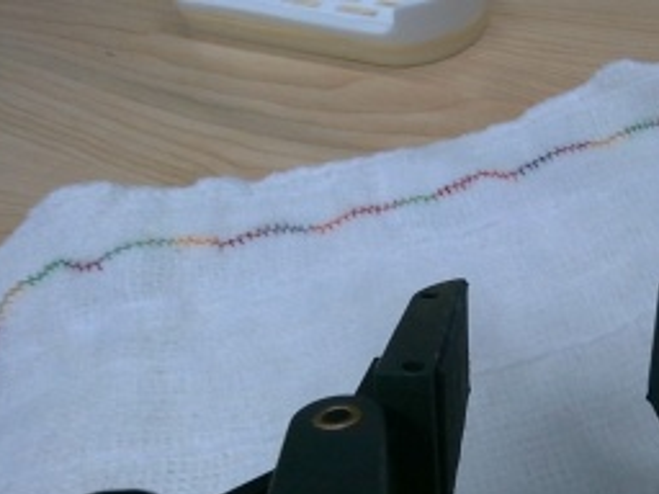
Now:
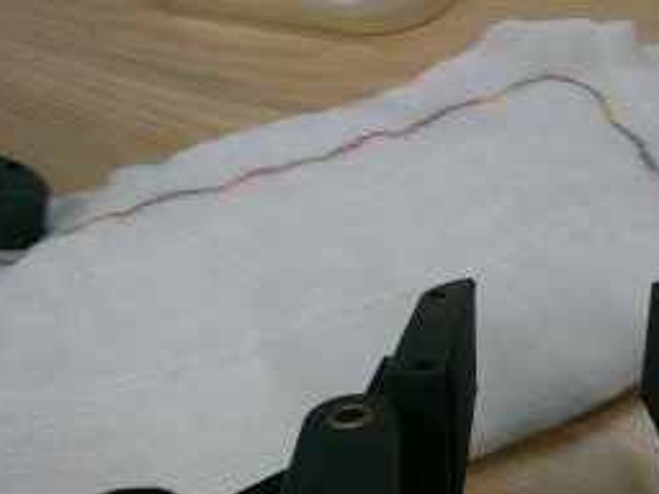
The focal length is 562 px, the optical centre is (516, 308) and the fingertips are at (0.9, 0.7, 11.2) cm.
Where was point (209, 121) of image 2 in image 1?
[235, 155]
